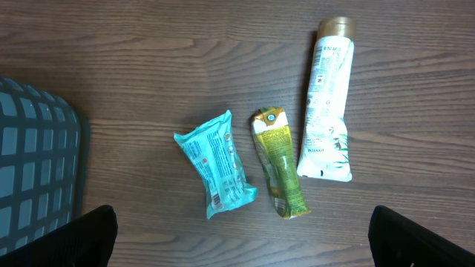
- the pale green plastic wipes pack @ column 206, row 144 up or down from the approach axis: down
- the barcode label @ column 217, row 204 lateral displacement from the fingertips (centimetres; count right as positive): -3
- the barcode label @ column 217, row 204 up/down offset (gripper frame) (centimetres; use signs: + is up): -15
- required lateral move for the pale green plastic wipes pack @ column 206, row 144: left
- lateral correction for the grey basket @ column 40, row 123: left
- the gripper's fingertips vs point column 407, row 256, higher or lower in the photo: higher
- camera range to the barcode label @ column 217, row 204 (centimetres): 32
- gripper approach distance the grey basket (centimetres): 15
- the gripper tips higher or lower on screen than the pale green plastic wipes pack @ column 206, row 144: lower
